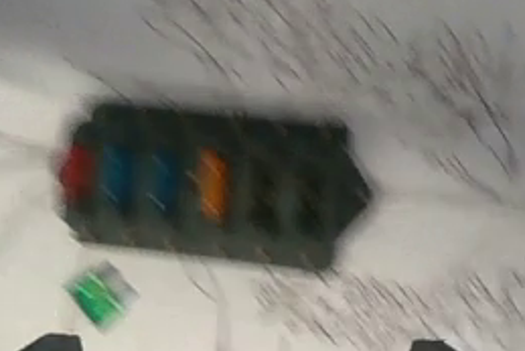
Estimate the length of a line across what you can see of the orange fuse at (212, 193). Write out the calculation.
Actual size ≈ 2.1 cm
Endpoints: (212, 153), (212, 222)
Size in the image = 222 - 153 = 69 px
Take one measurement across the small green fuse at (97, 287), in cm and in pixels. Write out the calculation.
Actual size ≈ 2.1 cm
Endpoints: (85, 272), (121, 316)
Size in the image = sqrt((121 - 85)^2 + (316 - 272)^2) = 57 px
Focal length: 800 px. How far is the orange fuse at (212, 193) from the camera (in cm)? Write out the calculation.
Distance from the camera = focal length * actual size / size in the image = 800 * 2.1 / 69 = 24.3 cm
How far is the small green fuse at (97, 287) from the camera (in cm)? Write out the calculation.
Distance from the camera = focal length * actual size / size in the image = 800 * 2.1 / 57 = 29.5 cm
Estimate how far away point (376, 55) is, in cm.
27.2
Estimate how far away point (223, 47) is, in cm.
28.1
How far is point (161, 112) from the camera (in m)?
0.28
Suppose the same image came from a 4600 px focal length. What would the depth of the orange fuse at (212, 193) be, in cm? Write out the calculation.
Distance from the camera = focal length * actual size / size in the image = 4600 * 2.1 / 69 = 140.0 cm
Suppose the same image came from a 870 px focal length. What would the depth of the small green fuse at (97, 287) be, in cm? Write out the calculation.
Distance from the camera = focal length * actual size / size in the image = 870 * 2.1 / 57 = 32.1 cm
